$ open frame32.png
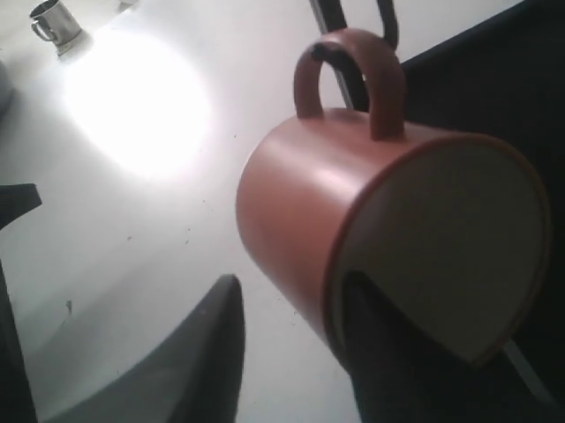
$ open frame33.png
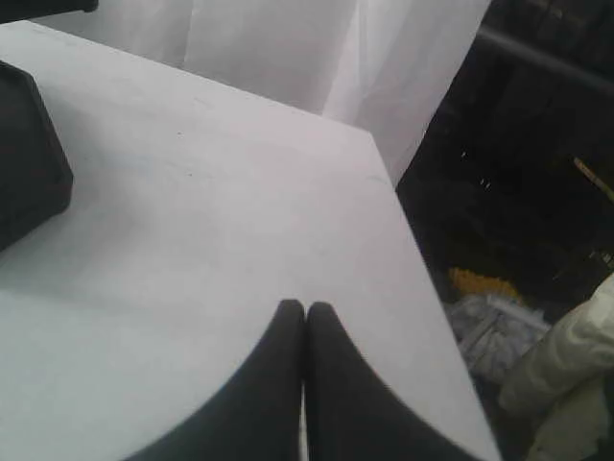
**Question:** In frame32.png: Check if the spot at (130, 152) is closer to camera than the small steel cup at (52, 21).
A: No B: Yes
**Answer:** B

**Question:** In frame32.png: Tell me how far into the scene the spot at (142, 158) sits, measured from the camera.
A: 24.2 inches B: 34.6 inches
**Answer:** A

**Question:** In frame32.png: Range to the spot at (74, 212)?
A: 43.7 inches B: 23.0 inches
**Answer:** B

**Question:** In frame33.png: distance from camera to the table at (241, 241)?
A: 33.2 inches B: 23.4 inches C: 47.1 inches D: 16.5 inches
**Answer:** D

